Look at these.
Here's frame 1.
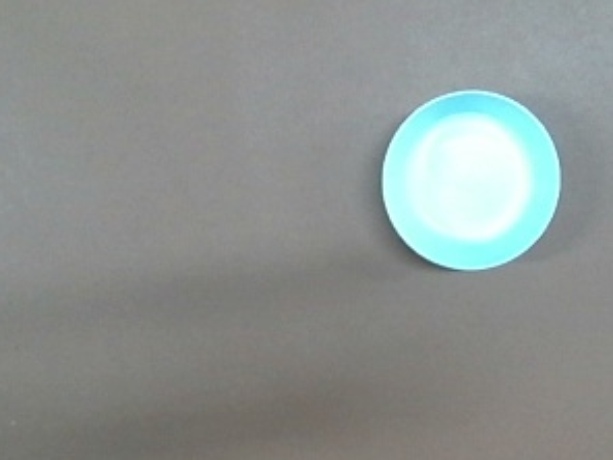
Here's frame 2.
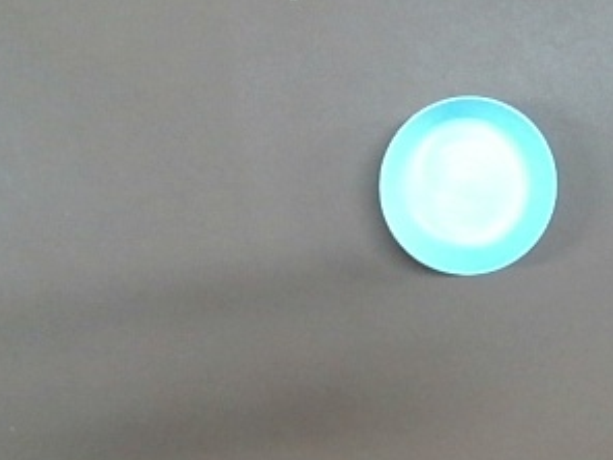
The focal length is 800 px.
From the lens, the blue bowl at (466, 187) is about 582 millimetres away.
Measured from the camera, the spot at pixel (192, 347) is 621 millimetres away.
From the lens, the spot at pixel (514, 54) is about 572 millimetres away.
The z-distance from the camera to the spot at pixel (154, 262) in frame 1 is 620 millimetres.
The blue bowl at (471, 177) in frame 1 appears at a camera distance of 581 millimetres.
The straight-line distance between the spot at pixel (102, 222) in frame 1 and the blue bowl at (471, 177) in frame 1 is 275 millimetres.
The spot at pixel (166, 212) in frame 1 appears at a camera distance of 615 millimetres.
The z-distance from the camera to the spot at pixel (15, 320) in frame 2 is 639 millimetres.
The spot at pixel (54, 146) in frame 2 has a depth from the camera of 624 millimetres.
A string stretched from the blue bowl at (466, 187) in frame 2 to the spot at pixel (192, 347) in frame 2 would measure 240 millimetres.
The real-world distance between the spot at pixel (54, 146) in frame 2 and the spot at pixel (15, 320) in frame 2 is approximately 136 millimetres.
